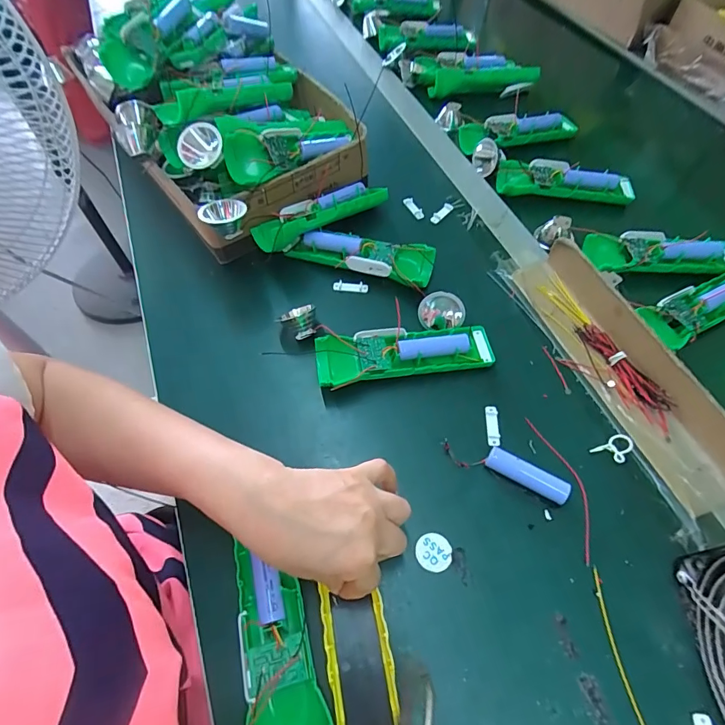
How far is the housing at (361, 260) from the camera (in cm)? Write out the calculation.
Edges: (302, 237), (433, 270)
True size ≈ 14.5 cm
Size in pixels = √((433 - 302)² + (270 - 237)²) = 135 px
Focal length ≈ 440 px
Depth = focal length × true size / size in pixels = 440 × 14.5 / 135 = 47.3 cm
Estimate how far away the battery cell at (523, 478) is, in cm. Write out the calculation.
Edges: (488, 455), (569, 497)
True size ≈ 7.5 cm
Size in pixels = √((569 - 488)² + (497 - 455)²) = 91 px
Depth = focal length × true size / size in pixels = 440 × 7.5 / 91 = 36.3 cm
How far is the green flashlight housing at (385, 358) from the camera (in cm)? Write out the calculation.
Edges: (315, 364), (493, 353)
True size ≈ 16.6 cm
Size in pixels = √((493 - 315)² + (364 - 353)²) = 178 px
Depth = focal length × true size / size in pixels = 440 × 16.6 / 178 = 41.0 cm
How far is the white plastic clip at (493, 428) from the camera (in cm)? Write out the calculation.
Edges: (490, 406), (494, 447)
True size ≈ 3.6 cm
Size in pixels = √((494 - 490)² + (447 - 406)²) = 41 px
Depth = focal length × true size / size in pixels = 440 × 3.6 / 41 = 38.6 cm
